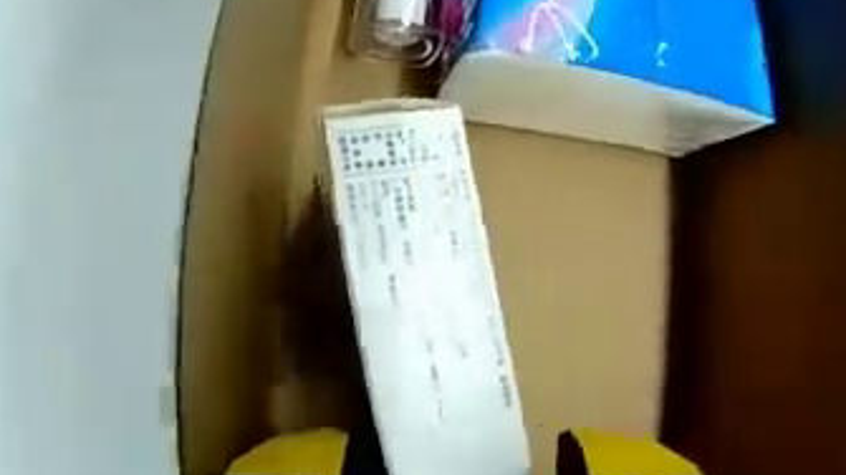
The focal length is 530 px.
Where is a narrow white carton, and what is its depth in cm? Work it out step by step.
Location: (415, 253)
Edge pixels: (366, 382), (510, 353)
Apparent size = sqrt((510 - 366)**2 + (382 - 353)**2) = 147 px
Actual size ~ 2.7 cm
Depth = focal length * actual size / apparent size = 530 * 2.7 / 147 = 9.7 cm
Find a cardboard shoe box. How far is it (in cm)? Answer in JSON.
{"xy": [842, 299], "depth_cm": 11.4}
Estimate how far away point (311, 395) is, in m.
0.152
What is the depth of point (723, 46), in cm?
13.6
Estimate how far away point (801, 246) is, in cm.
13.1
